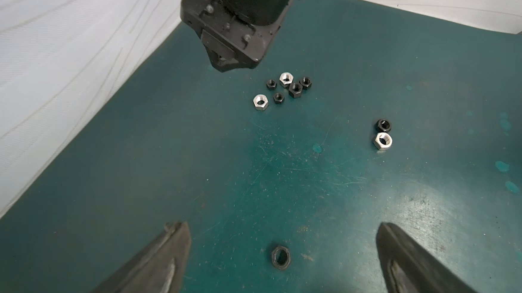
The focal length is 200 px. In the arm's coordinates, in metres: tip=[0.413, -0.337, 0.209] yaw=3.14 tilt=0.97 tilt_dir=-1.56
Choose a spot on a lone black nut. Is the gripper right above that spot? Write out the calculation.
Lone black nut: at (280, 257)
Where the gripper would land: (285, 236)
Offset right in the image ~ -0.006 m
Offset up in the image ~ -0.022 m
Image right, in the arm's axes = (cos(yaw), sin(yaw)) = (cos(3.14), sin(3.14)) = (-1.000, 0.002)
Image up, in the arm's axes = (-sin(yaw), cos(yaw)) = (-0.002, -1.000)
Move = offset right * image right + offset up * image up = -0.006 * (-1.000, 0.002) + (-0.022) * (-0.002, -1.000) = (0.006, 0.022) m
Goal = tip + move = (0.413, -0.337) + (0.006, 0.022) = (0.419, -0.315) m
Distance to move = sqrt(0.006**2 + 0.022**2) = 0.023 m
Lined up (within 0.02 m)? 0.023 >= 0.02, so no
